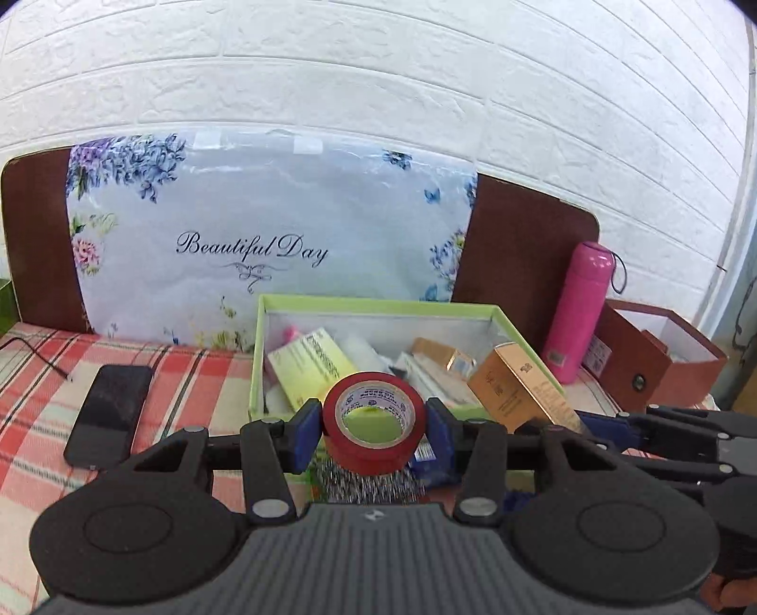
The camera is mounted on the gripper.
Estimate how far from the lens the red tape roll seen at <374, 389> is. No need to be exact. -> The red tape roll seen at <374, 389> sits about 6 inches away.
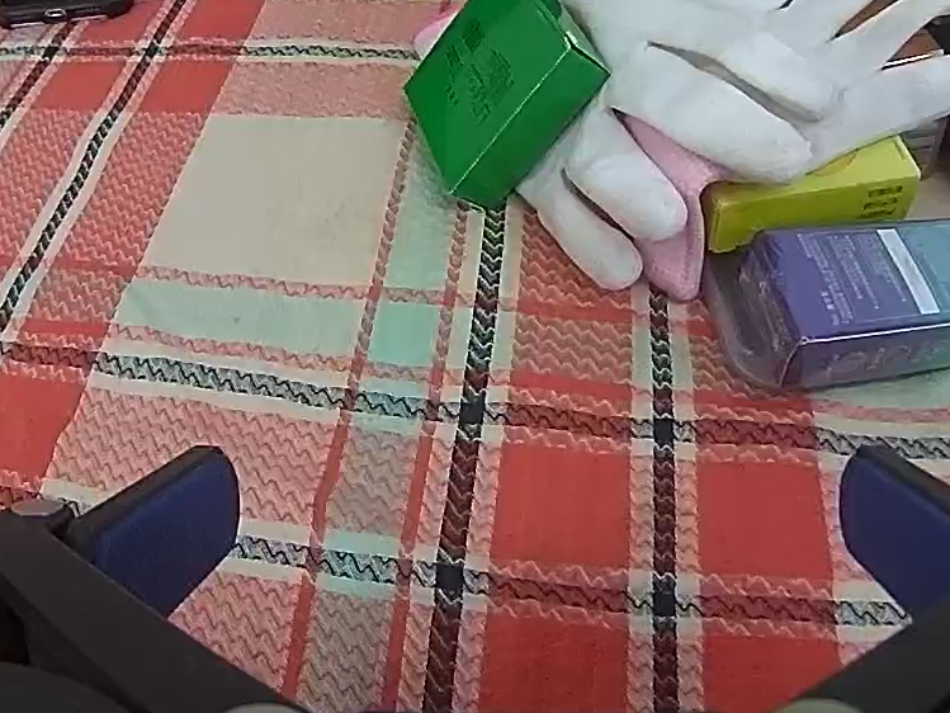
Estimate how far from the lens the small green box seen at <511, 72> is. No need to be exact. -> The small green box seen at <511, 72> sits about 11 inches away.
